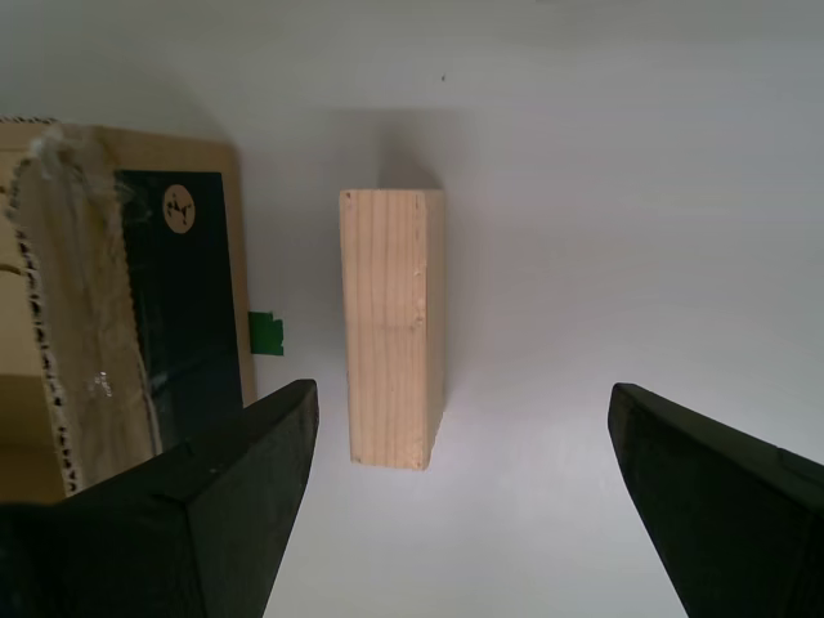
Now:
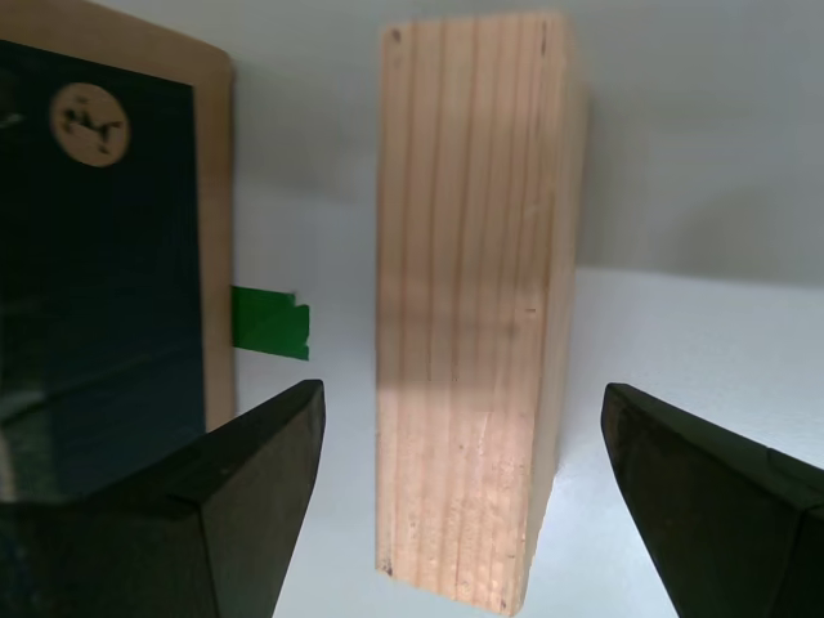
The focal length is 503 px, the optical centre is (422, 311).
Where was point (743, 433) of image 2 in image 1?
[543, 373]
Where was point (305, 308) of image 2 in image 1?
[280, 321]
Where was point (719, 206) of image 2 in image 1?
[519, 253]
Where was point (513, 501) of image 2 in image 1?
[419, 412]
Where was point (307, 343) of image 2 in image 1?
[282, 344]
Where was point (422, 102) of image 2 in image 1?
[363, 226]
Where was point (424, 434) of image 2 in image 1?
[373, 384]
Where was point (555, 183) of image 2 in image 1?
[426, 262]
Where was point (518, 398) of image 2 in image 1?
[417, 361]
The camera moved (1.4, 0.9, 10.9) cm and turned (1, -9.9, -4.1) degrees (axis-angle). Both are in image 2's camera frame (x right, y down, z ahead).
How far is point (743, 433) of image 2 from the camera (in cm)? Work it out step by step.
In image 1: (543, 373)
Lens distortion: small
Without the rotation = (543, 373) rotated by (-1, 9.9, 4.1) degrees = (635, 398)
Disparity in x = 635 - 743 = -108 px
Pixels from centre = 635 - 422 = 213 px
Depth = (focal length * move right - pixels from centre * move ahead) / disparity = (503 * 1.4 - 213 * 10.9) / (-108) = (704.2 - 2321.7) / (-108) = -1617.5 / (-108) = 15.0 cm
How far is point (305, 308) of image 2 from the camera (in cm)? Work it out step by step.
In image 1: (280, 321)
Lens distortion: small
Without the rotation = (280, 321) rotated by (-1, 9.9, 4.1) degrees = (370, 323)
Disparity in x = 370 - 305 = 65 px
Pixels from centre = 370 - 422 = -52 px
Depth = (focal length * move right - pixels from centre * move ahead) / disparity = (503 * 1.4 - (-52) * 10.9) / 65 = (704.2 - (-566.8)) / 65 = 1271 / 65 = 19.6 cm
